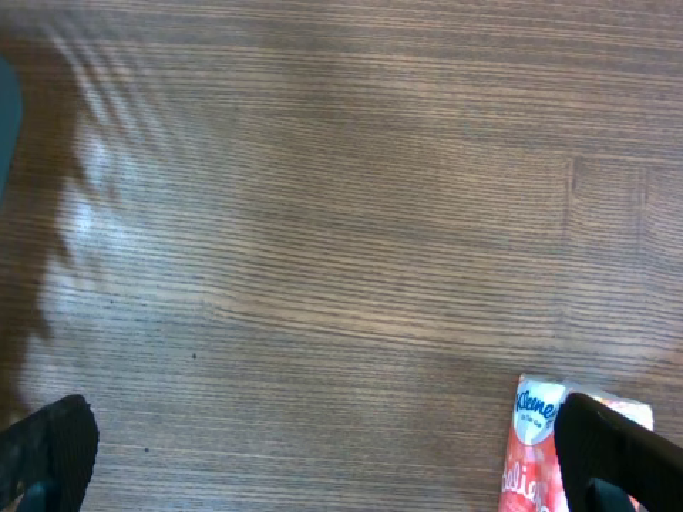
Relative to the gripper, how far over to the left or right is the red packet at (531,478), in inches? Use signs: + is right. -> +3.1
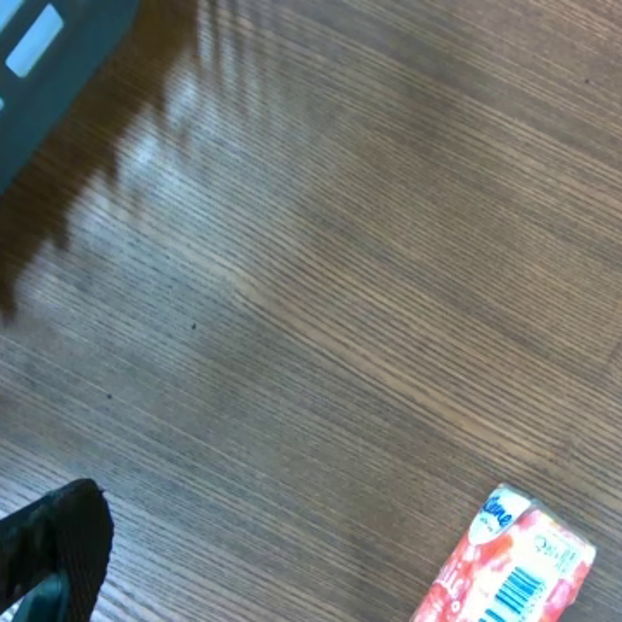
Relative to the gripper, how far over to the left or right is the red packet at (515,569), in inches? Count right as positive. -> +1.7
